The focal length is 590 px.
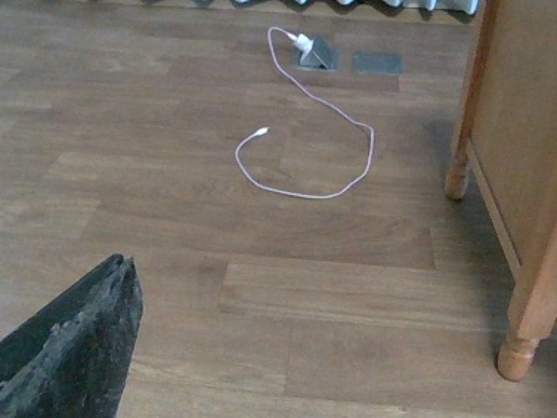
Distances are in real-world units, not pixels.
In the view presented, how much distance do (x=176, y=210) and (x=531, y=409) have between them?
1.968 ft

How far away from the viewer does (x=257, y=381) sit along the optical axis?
0.725 m

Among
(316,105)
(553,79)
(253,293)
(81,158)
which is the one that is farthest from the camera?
(316,105)

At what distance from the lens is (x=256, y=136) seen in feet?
3.857

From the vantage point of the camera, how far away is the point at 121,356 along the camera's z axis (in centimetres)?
9.5

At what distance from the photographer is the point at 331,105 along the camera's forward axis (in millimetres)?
1281

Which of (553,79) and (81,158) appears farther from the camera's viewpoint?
(81,158)

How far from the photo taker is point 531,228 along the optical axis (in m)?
0.630

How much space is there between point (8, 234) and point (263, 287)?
41.8 centimetres

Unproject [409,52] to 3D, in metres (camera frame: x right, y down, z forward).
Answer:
(0.353, -0.419, 1.533)

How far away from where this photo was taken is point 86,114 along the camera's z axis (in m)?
1.245

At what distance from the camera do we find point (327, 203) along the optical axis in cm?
100.2

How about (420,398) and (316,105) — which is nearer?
(420,398)

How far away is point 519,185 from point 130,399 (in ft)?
1.687

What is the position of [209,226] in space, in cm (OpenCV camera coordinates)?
(-10.9, 2.7, 95.6)

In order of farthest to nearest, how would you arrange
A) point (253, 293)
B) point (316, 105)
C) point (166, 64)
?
point (166, 64), point (316, 105), point (253, 293)

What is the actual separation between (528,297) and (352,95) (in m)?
0.794

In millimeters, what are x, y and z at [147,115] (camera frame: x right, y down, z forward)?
(-274, -196, 1240)

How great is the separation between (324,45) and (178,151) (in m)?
0.600

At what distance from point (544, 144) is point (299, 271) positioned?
1.344 feet

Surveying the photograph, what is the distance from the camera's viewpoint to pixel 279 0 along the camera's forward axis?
1.837 m

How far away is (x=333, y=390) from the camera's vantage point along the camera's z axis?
713mm

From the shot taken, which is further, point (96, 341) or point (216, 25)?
point (216, 25)
